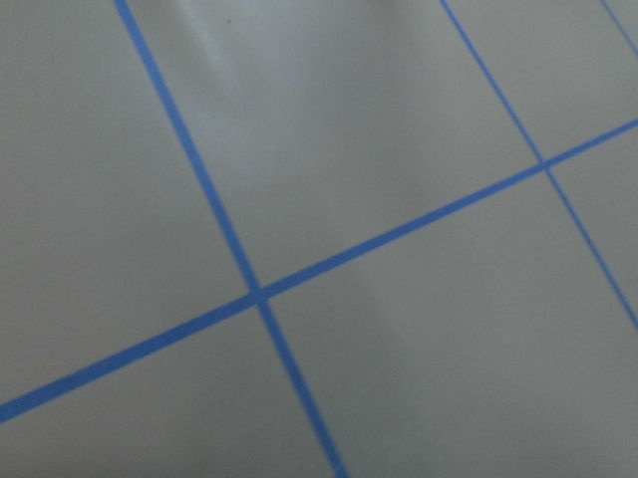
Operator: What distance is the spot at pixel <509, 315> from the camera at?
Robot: 457 millimeters.
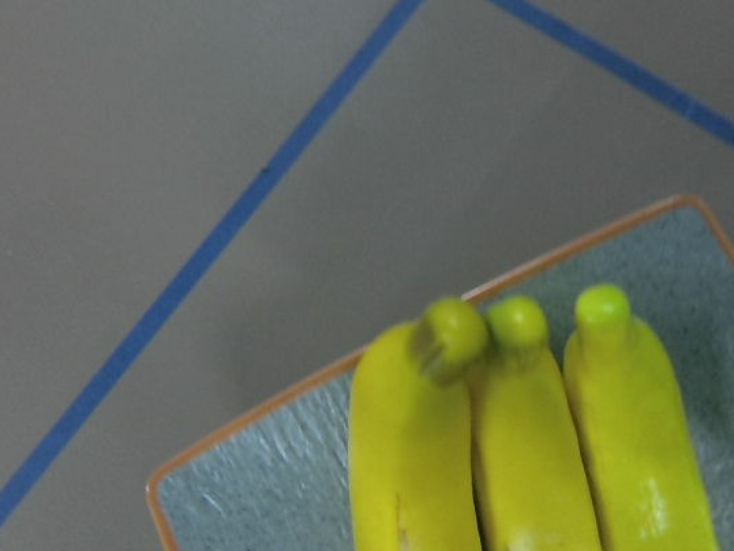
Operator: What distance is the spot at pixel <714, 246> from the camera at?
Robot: 206 millimeters.
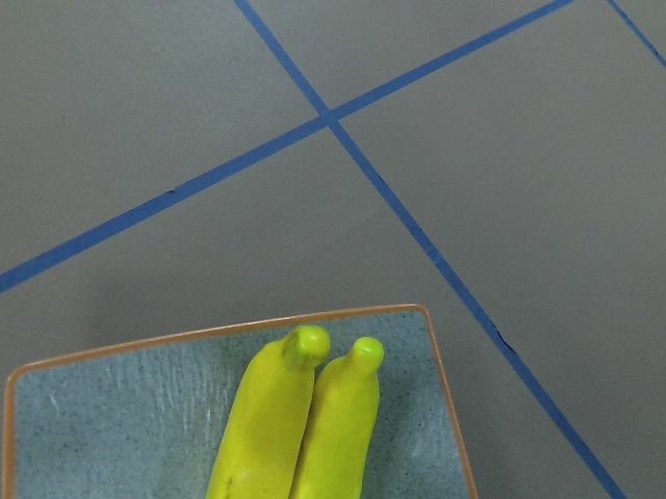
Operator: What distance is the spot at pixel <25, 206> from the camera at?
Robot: 290 millimeters.
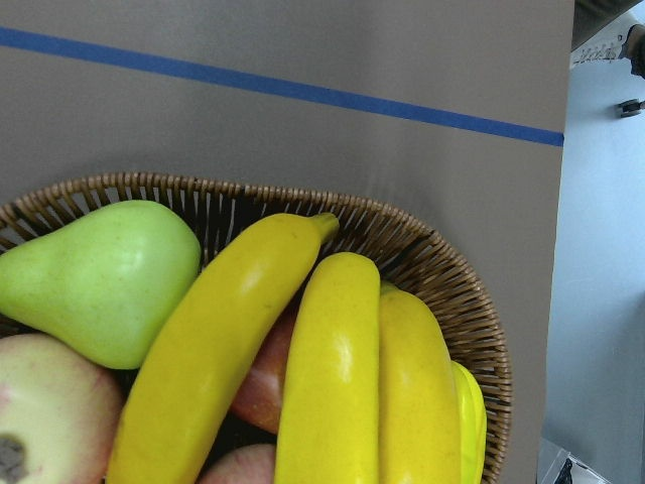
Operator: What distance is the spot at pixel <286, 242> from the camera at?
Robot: 194 millimeters.
